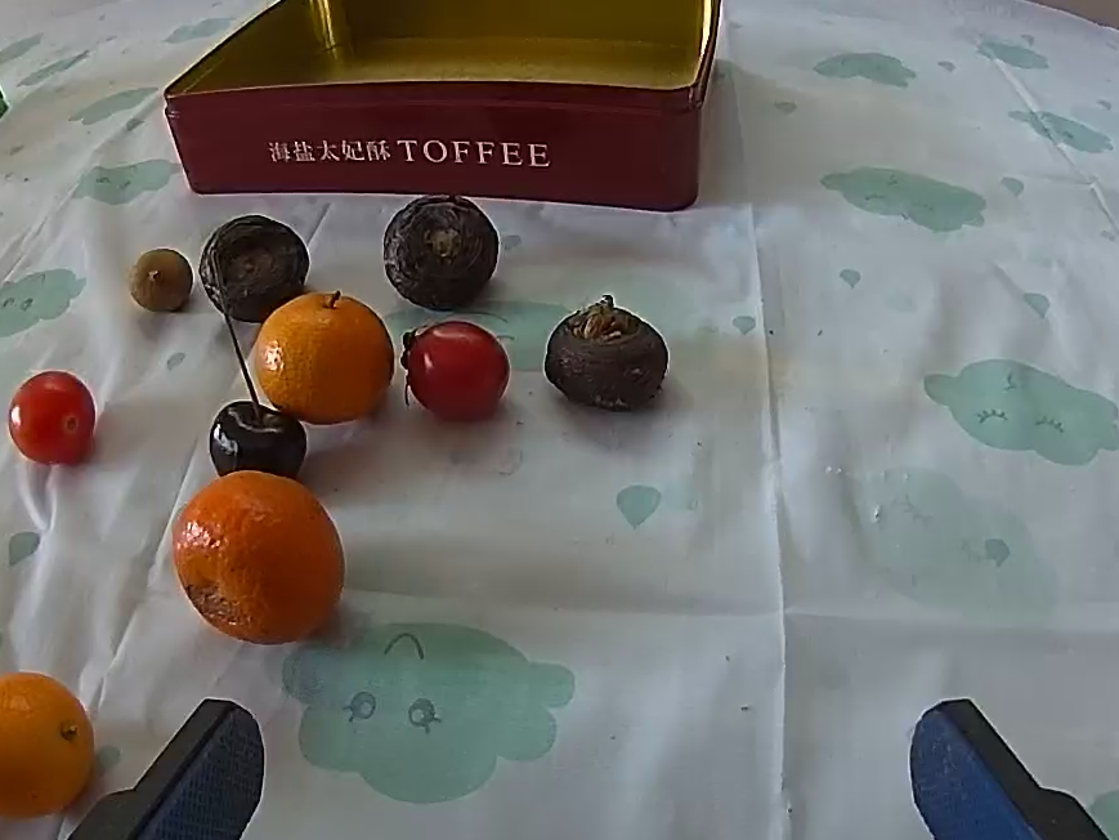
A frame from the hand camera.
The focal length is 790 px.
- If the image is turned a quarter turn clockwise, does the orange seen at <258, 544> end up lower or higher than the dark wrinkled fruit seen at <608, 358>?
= higher
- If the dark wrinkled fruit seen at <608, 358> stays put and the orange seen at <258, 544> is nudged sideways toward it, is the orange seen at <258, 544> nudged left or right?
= right
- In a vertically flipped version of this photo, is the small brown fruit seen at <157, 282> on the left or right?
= left
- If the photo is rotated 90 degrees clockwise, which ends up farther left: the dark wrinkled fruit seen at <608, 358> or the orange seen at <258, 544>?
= the orange
